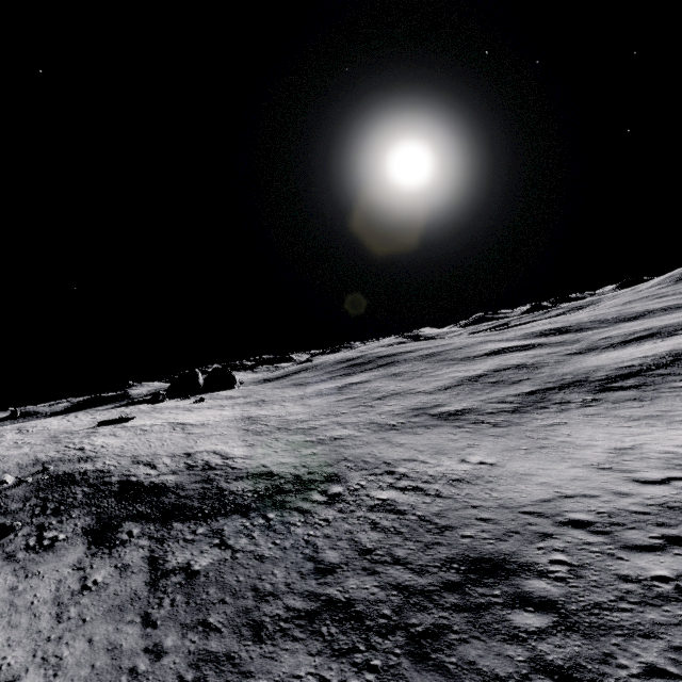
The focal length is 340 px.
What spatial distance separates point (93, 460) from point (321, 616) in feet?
96.4

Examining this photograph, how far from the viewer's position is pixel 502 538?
13.7m

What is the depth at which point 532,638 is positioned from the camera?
9422 millimetres

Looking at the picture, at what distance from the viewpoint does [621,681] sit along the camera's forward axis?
788cm

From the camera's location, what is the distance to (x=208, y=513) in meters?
21.8

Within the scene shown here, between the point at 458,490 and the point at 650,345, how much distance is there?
38.6 metres

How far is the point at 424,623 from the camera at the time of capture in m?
10.8

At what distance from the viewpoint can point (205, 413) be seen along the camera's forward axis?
55.9 m

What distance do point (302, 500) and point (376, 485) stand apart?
15.5 feet

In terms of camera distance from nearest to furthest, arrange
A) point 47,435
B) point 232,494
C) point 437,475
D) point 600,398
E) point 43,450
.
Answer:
point 437,475 → point 232,494 → point 600,398 → point 43,450 → point 47,435

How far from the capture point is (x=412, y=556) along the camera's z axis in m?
14.0

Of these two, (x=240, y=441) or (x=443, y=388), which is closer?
(x=240, y=441)

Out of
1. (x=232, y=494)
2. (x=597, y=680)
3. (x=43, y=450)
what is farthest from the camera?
(x=43, y=450)

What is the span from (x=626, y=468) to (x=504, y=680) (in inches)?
510

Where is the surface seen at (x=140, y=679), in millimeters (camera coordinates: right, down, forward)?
(-6682, 11255, 11344)

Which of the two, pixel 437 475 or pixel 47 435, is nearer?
pixel 437 475

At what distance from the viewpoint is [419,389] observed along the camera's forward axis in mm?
47875

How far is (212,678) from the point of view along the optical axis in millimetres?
10773

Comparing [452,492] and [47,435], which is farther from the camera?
[47,435]

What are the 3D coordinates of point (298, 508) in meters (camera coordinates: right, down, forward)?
(-2.49, 9.94, 20.20)

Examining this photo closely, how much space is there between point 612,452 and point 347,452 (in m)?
17.2

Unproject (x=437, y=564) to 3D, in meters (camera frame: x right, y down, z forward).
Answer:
(3.75, 8.67, 13.25)

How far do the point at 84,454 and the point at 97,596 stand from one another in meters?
21.9
